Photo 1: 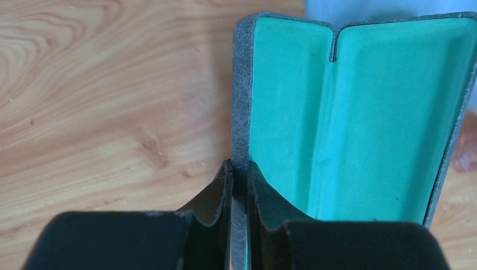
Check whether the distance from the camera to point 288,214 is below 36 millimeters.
no
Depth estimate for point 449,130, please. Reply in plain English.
The camera depth at point 449,130 is 133 millimeters.
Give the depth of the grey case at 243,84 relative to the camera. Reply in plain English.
The z-distance from the camera to the grey case at 243,84 is 131 millimeters.
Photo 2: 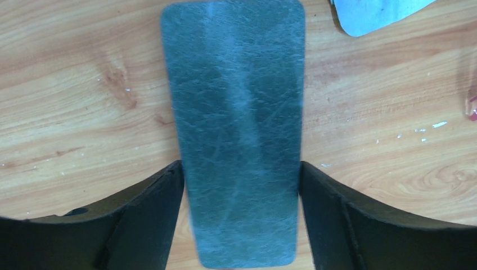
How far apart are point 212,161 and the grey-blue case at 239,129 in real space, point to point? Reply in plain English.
The real-world distance between point 212,161 and the grey-blue case at 239,129 is approximately 23 millimeters.
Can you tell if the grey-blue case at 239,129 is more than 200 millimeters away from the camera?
no
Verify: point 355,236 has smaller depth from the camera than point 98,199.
yes
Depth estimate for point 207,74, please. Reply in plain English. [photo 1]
The camera is separated from point 207,74 by 167 millimeters.
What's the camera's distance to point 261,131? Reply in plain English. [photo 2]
The camera depth at point 261,131 is 124 millimeters.
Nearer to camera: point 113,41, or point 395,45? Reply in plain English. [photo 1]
Comparing how far point 113,41 and point 395,45 are from the camera, the nearer is point 395,45.
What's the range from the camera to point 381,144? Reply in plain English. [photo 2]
The camera sees point 381,144 at a depth of 167 millimeters.
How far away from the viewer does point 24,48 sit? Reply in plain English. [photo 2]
From where the picture was taken, point 24,48 is about 141 millimeters away.
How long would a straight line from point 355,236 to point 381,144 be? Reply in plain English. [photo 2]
Taking depth into account, point 355,236 and point 381,144 are 116 millimeters apart.
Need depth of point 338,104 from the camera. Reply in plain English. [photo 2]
As far as I can tell, point 338,104 is 156 millimeters from the camera.
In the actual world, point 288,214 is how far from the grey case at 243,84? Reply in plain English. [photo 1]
The segment joining point 288,214 and the grey case at 243,84 has a length of 78 millimeters.
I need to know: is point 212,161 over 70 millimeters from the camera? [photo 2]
yes
